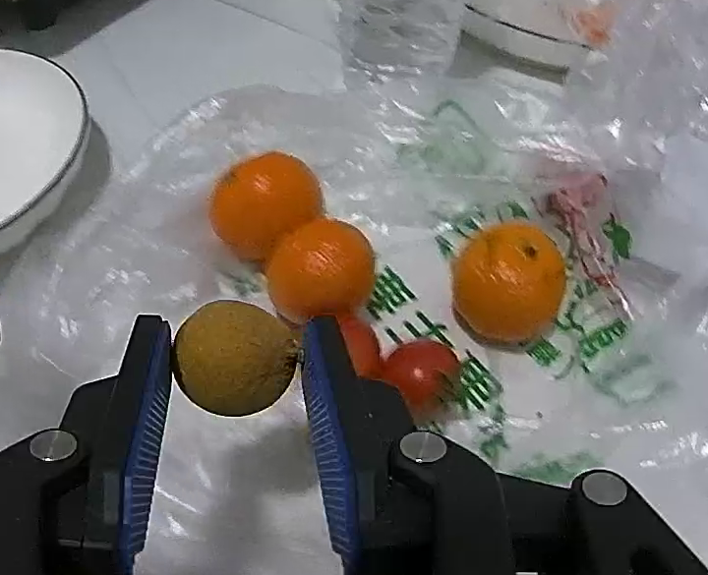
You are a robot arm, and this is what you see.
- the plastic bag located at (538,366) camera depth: 0.229m
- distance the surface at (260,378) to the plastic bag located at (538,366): 0.144m
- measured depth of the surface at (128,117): 0.299m
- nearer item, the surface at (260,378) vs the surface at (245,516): the surface at (260,378)
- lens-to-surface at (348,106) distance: 0.254m
